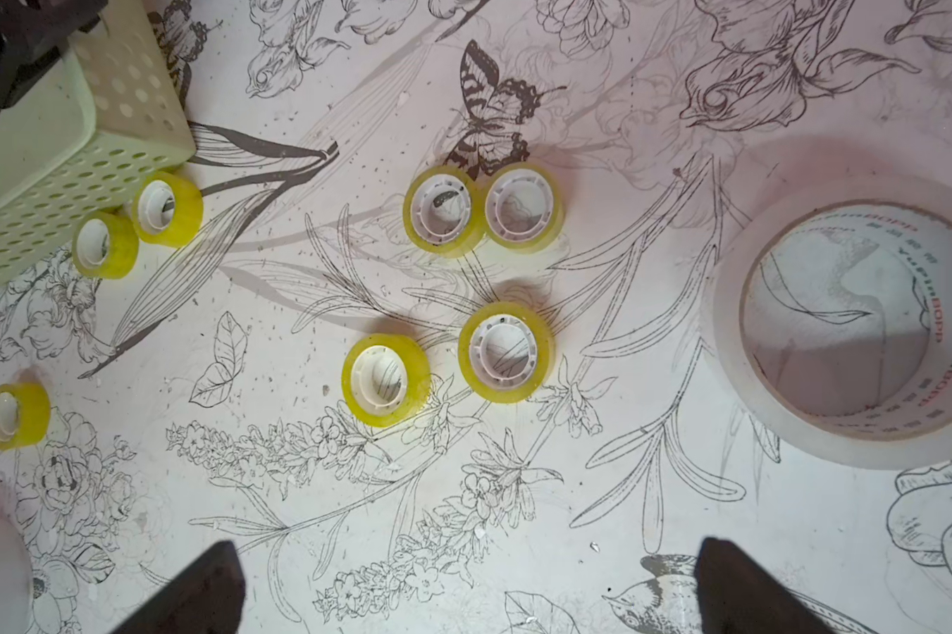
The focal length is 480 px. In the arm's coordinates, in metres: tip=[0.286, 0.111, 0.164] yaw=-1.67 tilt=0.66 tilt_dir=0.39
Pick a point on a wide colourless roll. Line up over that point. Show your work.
Wide colourless roll: pixel (880, 318)
Where the gripper would land: (580, 441)
Error right in the picture ≈ 0.129 m
Error up in the picture ≈ 0.057 m
Picture right, in the arm's axes = (cos(yaw), sin(yaw)) = (cos(-1.67), sin(-1.67)) = (-0.099, -0.995)
Picture up, in the arm's axes = (-sin(yaw), cos(yaw)) = (0.995, -0.099)
Move = error right × picture right + error up × picture up = 0.129 × (-0.099, -0.995) + 0.057 × (0.995, -0.099) = (0.044, -0.134) m
Target = tip + move = (0.286, 0.111) + (0.044, -0.134) = (0.330, -0.023) m
Length of the move = √(0.044² + (-0.134)²) = 0.141 m
Lined up to begin with (within 0.02 m)? 0.141 ≥ 0.02, so no
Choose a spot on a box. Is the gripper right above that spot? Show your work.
Box: pixel (33, 199)
Where the gripper would land: (580, 441)
Error right in the picture ≈ -0.332 m
Error up in the picture ≈ 0.132 m
Picture right, in the arm's axes = (cos(yaw), sin(yaw)) = (cos(-1.67), sin(-1.67)) = (-0.099, -0.995)
Picture up, in the arm's axes = (-sin(yaw), cos(yaw)) = (0.995, -0.099)
Move = error right × picture right + error up × picture up = -0.332 × (-0.099, -0.995) + 0.132 × (0.995, -0.099) = (0.164, 0.317) m
Target = tip + move = (0.286, 0.111) + (0.164, 0.317) = (0.450, 0.428) m
Length of the move = √(0.164² + 0.317²) = 0.357 m
Lined up (within 0.02 m)? 0.357 ≥ 0.02, so no
